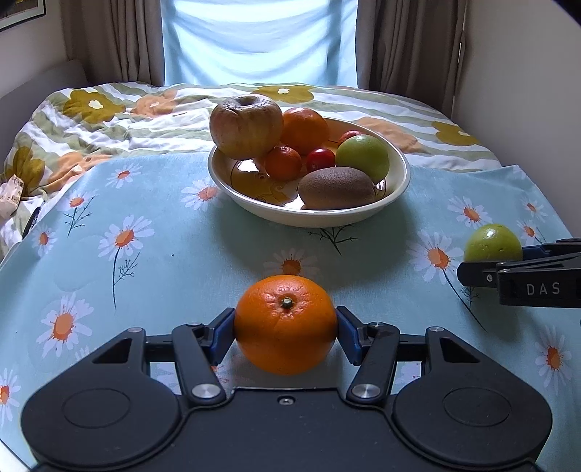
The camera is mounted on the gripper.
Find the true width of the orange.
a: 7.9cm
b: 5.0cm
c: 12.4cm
b
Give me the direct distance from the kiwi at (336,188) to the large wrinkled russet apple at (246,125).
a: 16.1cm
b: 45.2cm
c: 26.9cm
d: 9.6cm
d
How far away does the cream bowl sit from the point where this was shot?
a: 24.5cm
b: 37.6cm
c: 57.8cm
a
